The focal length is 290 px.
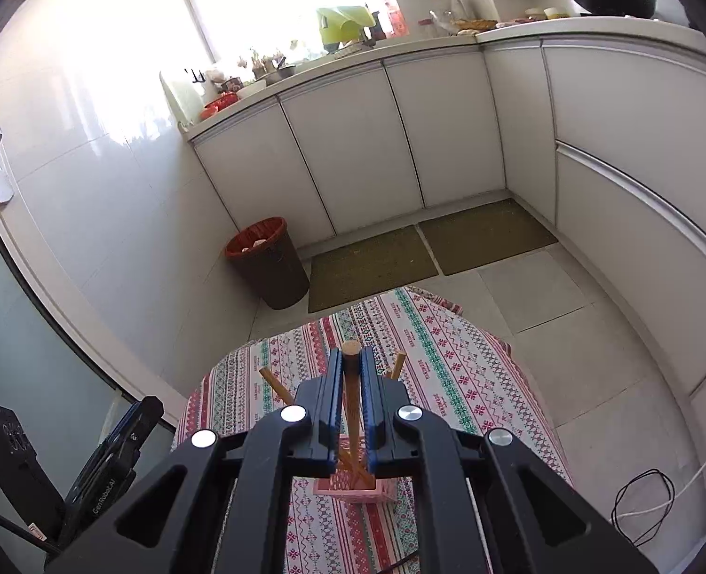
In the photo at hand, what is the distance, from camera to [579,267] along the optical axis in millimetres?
766

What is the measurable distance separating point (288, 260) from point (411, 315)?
2.109ft

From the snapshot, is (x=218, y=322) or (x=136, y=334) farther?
(x=218, y=322)

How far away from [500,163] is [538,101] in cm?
44.2

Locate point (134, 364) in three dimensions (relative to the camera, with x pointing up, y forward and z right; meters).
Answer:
(-0.146, 0.418, -0.411)

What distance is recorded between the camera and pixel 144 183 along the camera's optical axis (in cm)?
65.4

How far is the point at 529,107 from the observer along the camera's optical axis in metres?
0.675

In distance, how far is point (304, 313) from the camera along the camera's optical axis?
1080 mm

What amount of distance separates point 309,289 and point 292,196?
0.388 metres

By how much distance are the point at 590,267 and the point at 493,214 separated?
1.742 ft

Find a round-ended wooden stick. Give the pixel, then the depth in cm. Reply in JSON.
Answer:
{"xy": [351, 352], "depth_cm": 11.5}

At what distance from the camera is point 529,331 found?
69.2cm

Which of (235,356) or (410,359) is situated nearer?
(410,359)

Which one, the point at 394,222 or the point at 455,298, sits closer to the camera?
the point at 455,298

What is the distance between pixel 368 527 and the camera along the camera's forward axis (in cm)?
28.2

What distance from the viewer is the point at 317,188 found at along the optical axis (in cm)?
111.3

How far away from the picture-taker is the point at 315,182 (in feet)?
3.600

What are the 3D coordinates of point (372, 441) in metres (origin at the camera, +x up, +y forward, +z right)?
(-0.041, 0.070, 0.005)
